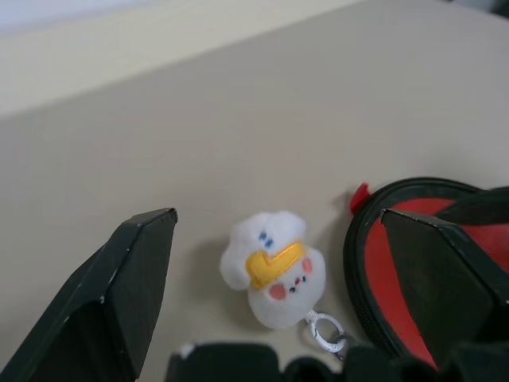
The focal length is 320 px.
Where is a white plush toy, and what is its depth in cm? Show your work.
Pixel: (267, 262)
Edges: (247, 218), (300, 319)
Size in the image = sqrt((300 - 247)^2 + (319 - 218)^2) = 114 px
Real size ≈ 6.4 cm
Distance from the camera = focal length * real size / size in the image = 320 * 6.4 / 114 = 18.0 cm
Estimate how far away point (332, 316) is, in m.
0.185
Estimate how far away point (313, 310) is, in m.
0.184
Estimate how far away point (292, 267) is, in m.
0.173
